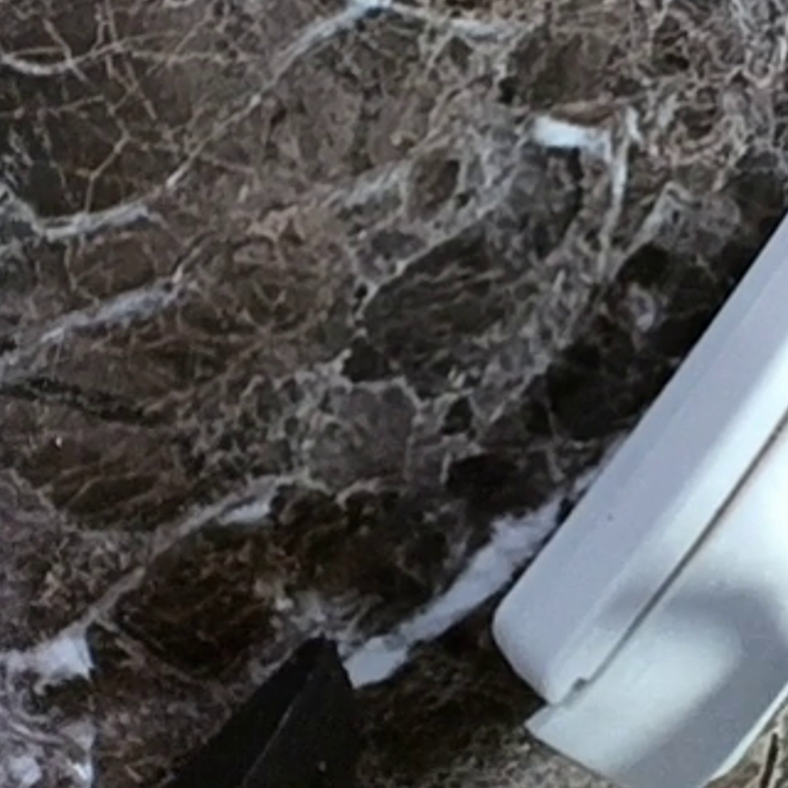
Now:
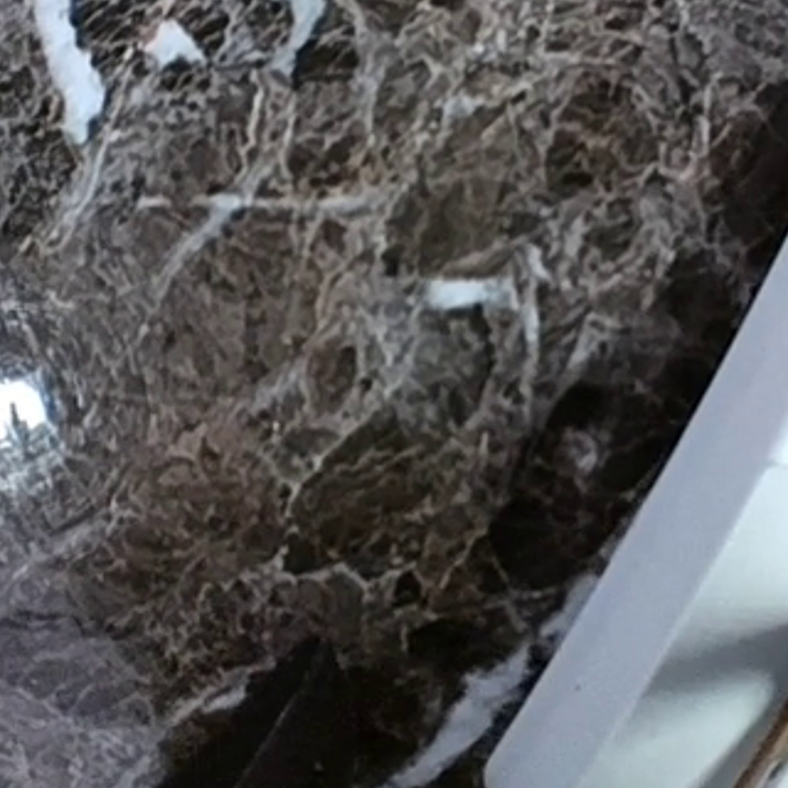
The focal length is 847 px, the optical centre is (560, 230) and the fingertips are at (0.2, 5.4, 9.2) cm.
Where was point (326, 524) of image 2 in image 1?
[394, 333]
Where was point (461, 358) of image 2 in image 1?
[553, 195]
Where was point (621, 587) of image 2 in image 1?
[660, 426]
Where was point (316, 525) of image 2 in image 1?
[384, 332]
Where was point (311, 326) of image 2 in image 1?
[422, 132]
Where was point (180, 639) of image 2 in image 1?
[214, 435]
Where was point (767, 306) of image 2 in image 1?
out of view
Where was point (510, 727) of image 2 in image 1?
[527, 572]
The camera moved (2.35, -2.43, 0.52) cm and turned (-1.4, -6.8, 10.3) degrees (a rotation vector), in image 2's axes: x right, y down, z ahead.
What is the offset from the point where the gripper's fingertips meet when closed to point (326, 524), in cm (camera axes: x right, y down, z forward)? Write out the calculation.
Match in image 1: (394, 333)
Lens distortion: too large to triangulate
Depth ≈ 9.9 cm
Right of the camera ≈ -2.9 cm
Down from the camera ≈ 3.7 cm
From the fingertips = (right, down, depth) - fingertips = (-2.9, 3.7, 9.9) - (0.2, 5.4, 9.2) = (-3.1, -1.7, 0.7) cm
Between the fingers? maybe
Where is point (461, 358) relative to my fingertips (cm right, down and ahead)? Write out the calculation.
Match in image 1: (553, 195)
Lens distortion: small
Corrected for the turn = (553, 195) rotated by (1.4, 6.8, -10.3) degrees = (645, 167)
Disparity in y = 167 - 358 = -191 px
Pixels from centre = 167 - 230 = -63 px
Depth = (focal length · move down - pixels from centre · move ahead) / disparity = (847 · (-2.43) - (-63) · 0.52) / (-191) = (-2058.21 - (-32.76)) / (-191) = -2025.45 / (-191) = 10.6 cm
Right of the camera = (x - centre x) · depth / focal length = (461 - 560) · 10.6 / 847 = -1.2 cm
Down from the camera = (y - centre y) · depth / focal length = (358 - 230) · 10.6 / 847 = 1.6 cm
From the fingertips = (right, down, depth) - fingertips = (-1.2, 1.6, 10.6) - (0.2, 5.4, 9.2) = (-1.4, -3.8, 1.4) cm
Between the fingers? no
